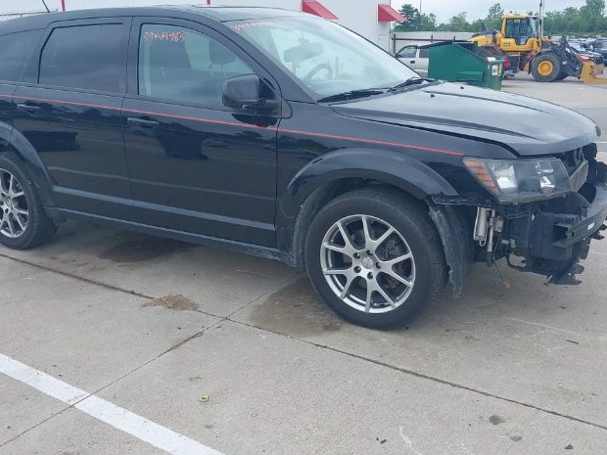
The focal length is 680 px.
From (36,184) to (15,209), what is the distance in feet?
1.41

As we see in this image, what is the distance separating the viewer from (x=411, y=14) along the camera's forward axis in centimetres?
7246

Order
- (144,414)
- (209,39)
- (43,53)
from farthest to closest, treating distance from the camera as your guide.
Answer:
(43,53)
(209,39)
(144,414)

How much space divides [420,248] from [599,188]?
141 cm

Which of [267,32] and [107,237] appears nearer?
[267,32]

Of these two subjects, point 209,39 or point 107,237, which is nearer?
point 209,39

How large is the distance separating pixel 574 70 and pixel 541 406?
24176mm

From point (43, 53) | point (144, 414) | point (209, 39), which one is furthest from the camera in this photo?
point (43, 53)

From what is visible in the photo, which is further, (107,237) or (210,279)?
(107,237)

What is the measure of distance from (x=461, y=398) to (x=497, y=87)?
54.8 ft

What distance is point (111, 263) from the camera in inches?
209

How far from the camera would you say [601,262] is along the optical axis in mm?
5129

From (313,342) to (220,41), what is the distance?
198cm

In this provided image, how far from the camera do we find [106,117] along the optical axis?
4.72 m

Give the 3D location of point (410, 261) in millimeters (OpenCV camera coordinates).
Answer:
(604, 193, 3880)

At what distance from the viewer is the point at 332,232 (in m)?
4.03

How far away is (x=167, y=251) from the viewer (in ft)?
18.1

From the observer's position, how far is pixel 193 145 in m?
4.39

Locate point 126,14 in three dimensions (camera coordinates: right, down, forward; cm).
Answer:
(-125, -151, 474)

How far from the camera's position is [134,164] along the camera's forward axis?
4.70m

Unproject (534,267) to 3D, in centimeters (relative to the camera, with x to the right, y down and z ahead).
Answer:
(131, 23, 393)

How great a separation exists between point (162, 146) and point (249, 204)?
0.74 m

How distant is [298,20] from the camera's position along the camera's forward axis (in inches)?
196
